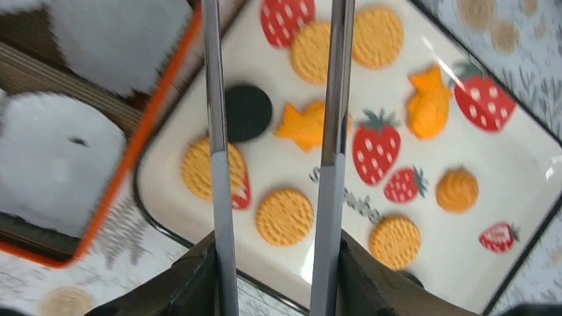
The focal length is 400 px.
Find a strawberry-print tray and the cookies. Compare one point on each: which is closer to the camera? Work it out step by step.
Strawberry-print tray: pixel (524, 157), depth ~ 38.8 cm
Cookies: pixel (285, 216), depth ~ 32.6 cm
Compare the depths: 32.6 < 38.8
Answer: cookies
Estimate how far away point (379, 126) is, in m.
0.347
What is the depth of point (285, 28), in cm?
31.3
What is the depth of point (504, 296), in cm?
41.6
